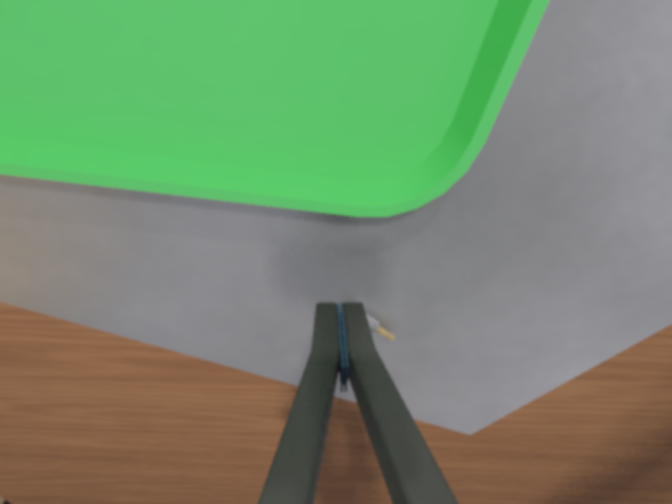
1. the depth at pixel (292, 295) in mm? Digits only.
208
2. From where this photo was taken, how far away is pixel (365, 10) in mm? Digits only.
116
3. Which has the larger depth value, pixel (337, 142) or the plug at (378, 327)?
plug at (378, 327)
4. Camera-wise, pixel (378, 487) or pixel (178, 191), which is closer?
pixel (178, 191)
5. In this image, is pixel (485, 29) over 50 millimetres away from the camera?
Yes
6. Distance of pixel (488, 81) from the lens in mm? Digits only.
118
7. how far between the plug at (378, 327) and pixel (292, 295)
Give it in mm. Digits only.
58
